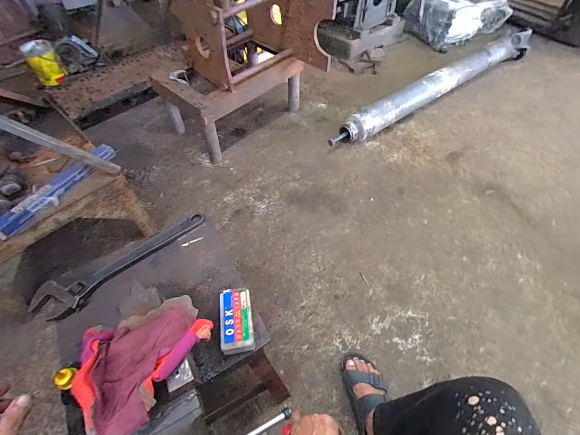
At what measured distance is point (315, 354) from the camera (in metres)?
0.874

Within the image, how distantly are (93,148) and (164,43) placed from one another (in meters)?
1.137

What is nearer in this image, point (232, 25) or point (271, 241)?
point (271, 241)

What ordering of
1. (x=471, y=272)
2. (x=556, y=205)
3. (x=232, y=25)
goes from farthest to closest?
(x=232, y=25), (x=556, y=205), (x=471, y=272)

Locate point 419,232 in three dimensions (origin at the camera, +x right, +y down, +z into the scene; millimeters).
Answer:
(496, 57, 1140)

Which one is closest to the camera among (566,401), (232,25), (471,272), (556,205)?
(566,401)

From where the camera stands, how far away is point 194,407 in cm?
38.2

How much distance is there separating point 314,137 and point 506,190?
0.870 meters

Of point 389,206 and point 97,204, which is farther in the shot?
point 389,206

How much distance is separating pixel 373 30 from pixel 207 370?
2.124 m

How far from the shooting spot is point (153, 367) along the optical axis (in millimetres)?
352

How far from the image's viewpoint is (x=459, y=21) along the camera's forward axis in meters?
1.909

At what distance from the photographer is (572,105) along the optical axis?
160.5 centimetres

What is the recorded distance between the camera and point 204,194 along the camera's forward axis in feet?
4.062

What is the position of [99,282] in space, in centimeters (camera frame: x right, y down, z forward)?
(-38.2, 13.0, 59.8)

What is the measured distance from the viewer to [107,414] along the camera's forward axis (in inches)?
13.26

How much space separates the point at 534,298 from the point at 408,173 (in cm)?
63.7

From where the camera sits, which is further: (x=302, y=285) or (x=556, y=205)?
(x=556, y=205)

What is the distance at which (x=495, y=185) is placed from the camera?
4.129ft

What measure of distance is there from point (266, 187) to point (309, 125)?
0.484 meters

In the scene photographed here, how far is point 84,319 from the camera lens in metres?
0.599

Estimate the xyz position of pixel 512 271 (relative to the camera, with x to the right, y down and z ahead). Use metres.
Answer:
(0.771, 0.188, 1.035)

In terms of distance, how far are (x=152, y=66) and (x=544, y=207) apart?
2076 mm
